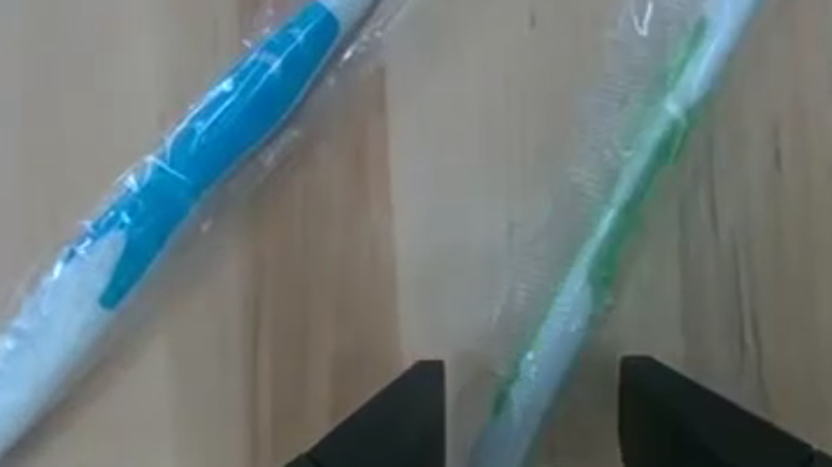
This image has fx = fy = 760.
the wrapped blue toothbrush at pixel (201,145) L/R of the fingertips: left
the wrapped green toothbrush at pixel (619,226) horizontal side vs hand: right
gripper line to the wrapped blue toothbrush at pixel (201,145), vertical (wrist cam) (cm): up by 3.1
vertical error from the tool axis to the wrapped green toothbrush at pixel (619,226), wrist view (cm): up by 2.2
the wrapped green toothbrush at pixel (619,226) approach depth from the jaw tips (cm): 0.9
